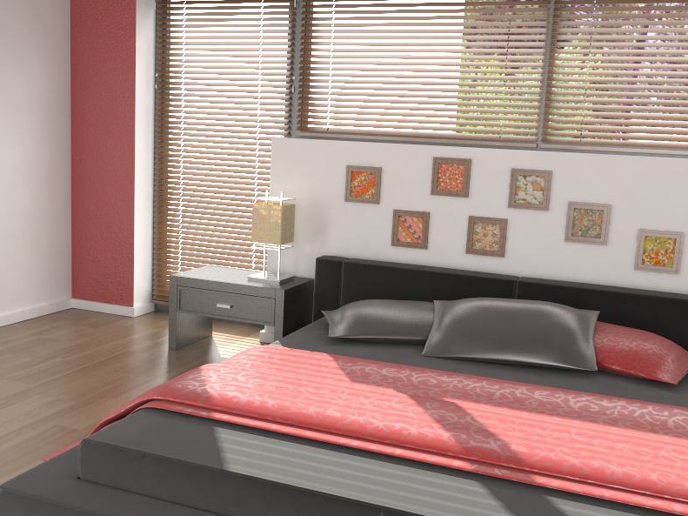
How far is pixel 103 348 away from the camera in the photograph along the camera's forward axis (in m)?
4.24

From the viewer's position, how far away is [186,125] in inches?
196

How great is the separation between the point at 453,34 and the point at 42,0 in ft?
8.13

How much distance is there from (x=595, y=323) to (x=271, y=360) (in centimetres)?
142

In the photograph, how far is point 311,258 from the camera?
14.4 ft

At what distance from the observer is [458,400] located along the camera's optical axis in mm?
2660

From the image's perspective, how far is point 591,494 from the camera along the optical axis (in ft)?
6.57

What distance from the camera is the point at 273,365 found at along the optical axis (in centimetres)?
294

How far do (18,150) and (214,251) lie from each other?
4.32ft

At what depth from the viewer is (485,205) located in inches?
158

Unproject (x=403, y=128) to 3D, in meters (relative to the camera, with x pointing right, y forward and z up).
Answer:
(0.34, 4.40, 0.74)

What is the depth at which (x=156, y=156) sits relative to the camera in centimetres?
500

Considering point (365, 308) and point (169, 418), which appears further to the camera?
point (365, 308)

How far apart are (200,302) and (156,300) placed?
105 centimetres

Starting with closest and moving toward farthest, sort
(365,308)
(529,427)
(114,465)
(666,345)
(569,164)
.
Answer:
1. (114,465)
2. (529,427)
3. (666,345)
4. (365,308)
5. (569,164)

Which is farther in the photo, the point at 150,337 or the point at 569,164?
the point at 150,337

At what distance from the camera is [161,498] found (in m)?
2.14

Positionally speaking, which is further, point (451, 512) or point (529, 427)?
point (529, 427)

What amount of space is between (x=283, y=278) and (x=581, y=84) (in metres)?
1.87

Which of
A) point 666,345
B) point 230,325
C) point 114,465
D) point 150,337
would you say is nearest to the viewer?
point 114,465

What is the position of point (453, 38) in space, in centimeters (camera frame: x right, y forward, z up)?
(60, 424, 119)

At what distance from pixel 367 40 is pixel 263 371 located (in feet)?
7.90

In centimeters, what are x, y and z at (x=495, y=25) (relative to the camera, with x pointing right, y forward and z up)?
(81, 415, 124)
